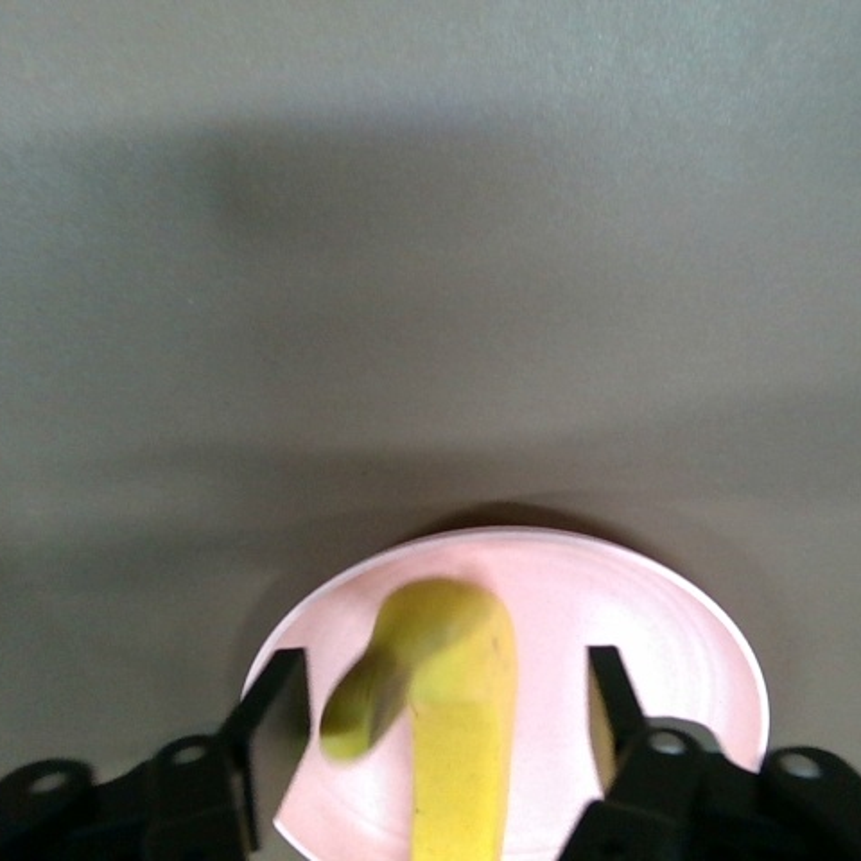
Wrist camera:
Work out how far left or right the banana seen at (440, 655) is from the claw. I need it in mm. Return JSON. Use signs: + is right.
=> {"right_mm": -3}
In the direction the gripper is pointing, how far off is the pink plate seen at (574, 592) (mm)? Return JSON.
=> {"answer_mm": 82}
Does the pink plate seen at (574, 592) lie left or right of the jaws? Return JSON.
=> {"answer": "right"}
